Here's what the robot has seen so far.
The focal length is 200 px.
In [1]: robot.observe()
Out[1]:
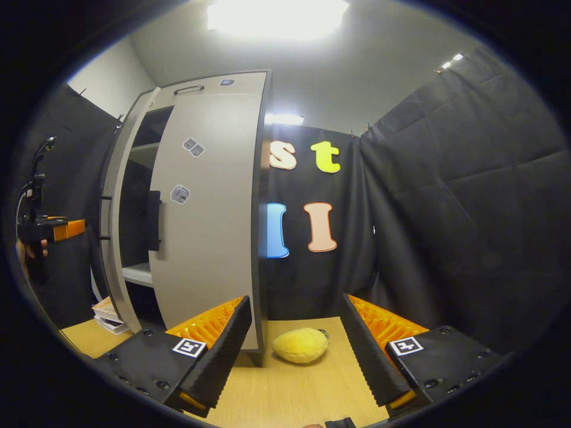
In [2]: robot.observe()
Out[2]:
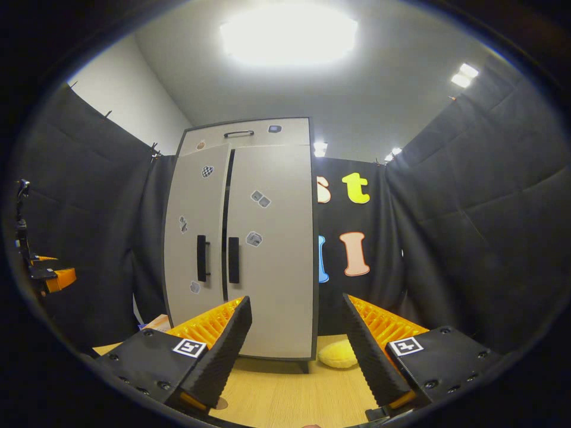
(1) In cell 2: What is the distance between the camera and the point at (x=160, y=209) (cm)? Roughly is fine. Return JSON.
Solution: {"answer_cm": 111}
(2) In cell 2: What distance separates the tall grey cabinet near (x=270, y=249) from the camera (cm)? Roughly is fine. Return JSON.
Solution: {"answer_cm": 49}
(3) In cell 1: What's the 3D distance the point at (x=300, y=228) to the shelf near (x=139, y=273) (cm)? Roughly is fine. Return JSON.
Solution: {"answer_cm": 81}
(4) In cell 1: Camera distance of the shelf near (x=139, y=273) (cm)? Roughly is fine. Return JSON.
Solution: {"answer_cm": 50}
